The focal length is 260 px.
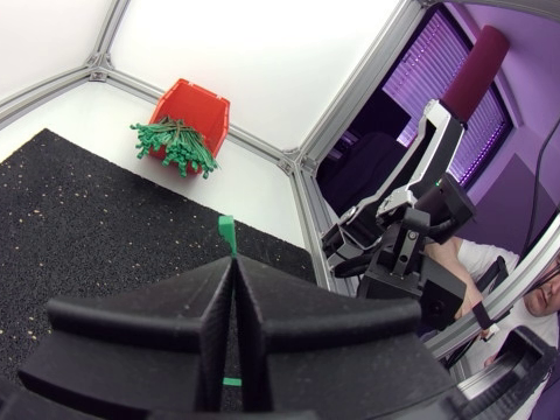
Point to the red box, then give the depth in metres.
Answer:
[194,107], 0.596 metres

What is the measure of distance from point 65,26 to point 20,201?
0.439 meters

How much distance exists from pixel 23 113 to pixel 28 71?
0.097 m

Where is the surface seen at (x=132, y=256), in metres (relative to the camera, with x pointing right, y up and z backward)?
(-0.187, -0.063, -0.298)

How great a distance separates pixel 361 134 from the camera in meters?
1.979

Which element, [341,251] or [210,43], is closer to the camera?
[341,251]

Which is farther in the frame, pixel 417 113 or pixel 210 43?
pixel 417 113

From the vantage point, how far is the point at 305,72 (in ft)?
2.286

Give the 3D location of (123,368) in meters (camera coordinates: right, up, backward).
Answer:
(-0.022, -0.025, -0.030)

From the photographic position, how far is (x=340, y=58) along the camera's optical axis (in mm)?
680

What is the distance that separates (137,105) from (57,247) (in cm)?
50.3

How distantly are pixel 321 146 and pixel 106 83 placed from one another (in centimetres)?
68.9

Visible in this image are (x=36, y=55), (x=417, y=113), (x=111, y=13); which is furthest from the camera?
(x=417, y=113)

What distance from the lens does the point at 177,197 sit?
0.433m

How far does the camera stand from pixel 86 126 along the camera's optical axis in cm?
41.5

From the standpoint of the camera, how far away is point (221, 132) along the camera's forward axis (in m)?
0.499

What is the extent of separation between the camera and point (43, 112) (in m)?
0.354

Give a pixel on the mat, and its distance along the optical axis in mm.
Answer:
[12, 222], 197 mm

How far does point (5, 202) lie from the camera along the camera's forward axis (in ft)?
0.656
